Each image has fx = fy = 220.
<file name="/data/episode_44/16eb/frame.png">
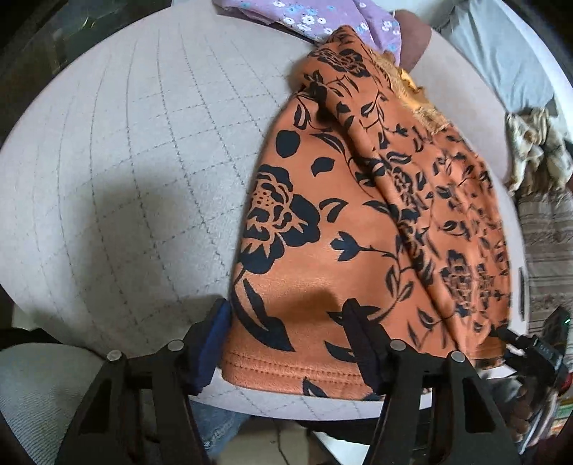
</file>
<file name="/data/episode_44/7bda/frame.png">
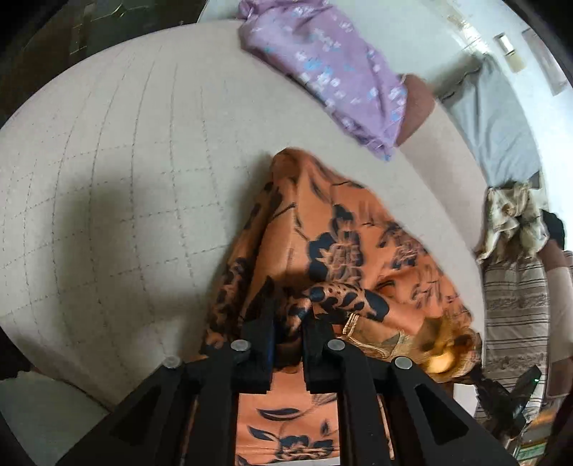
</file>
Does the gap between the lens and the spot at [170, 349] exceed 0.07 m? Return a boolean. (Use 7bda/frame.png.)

true

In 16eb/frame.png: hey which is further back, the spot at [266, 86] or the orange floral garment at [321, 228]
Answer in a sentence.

Ranking the spot at [266, 86] and the orange floral garment at [321, 228] by depth, the farther comes out as the spot at [266, 86].

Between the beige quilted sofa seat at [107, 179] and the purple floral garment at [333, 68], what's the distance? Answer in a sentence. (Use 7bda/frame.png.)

As the crow flies, the beige quilted sofa seat at [107, 179] to the purple floral garment at [333, 68] is 0.427 m.

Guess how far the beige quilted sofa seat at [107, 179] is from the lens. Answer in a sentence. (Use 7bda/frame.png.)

The estimated depth of the beige quilted sofa seat at [107, 179] from the camera is 0.127 m.

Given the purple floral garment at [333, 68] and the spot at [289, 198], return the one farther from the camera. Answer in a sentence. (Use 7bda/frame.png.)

Looking at the purple floral garment at [333, 68] and the spot at [289, 198], the one further back is the purple floral garment at [333, 68].

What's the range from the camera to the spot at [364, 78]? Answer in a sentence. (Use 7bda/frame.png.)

The range from the camera to the spot at [364, 78] is 0.370 m.

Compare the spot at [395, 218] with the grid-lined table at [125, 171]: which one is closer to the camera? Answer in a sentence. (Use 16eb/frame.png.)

Of the grid-lined table at [125, 171] and the spot at [395, 218], the one nearer the lens is the grid-lined table at [125, 171].

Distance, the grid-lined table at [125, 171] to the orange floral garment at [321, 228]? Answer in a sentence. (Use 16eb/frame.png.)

The distance from the grid-lined table at [125, 171] to the orange floral garment at [321, 228] is 0.128 m.

